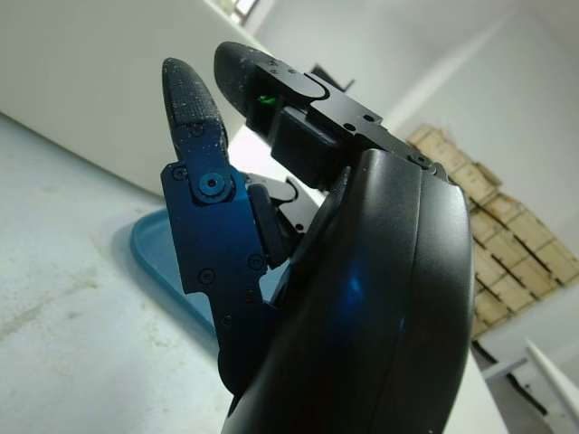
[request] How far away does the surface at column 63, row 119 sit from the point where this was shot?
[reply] 8.6in.
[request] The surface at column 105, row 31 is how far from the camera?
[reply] 7.5in.
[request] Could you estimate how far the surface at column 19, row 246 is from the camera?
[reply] 6.4in.
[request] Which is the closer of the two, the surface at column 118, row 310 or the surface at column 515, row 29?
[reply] The surface at column 118, row 310.
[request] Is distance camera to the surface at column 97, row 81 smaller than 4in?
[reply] No.
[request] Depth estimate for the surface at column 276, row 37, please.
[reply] 111.4in.
